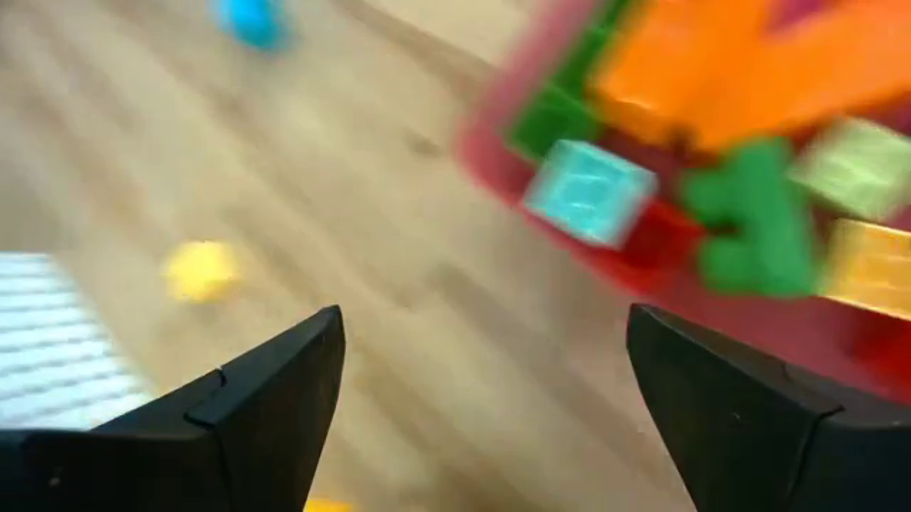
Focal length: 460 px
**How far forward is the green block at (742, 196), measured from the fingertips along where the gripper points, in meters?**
Around 0.082 m

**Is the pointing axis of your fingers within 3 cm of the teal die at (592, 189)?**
No

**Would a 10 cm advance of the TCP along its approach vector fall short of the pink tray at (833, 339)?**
No

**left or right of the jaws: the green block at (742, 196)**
Right

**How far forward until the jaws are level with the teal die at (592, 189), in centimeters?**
Around 7.9 cm

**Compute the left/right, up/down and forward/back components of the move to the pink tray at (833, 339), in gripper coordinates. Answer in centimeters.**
Right by 15.2 cm, down by 4.7 cm, forward by 7.5 cm

